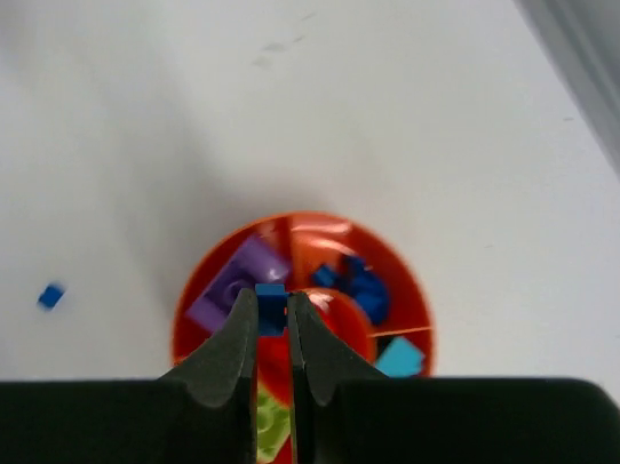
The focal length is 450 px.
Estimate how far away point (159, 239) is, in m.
0.340
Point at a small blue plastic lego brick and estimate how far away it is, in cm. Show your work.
Position in the image: (270, 294)
Endpoints: (271, 284), (271, 335)
Size in pixels = 335 − 284 = 51 px
Real size ≈ 1.6 cm
Distance from the camera = focal length × real size / size in pixels = 450 × 1.6 / 51 = 14.1 cm
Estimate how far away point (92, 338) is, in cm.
32.7
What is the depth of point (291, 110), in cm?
36.0
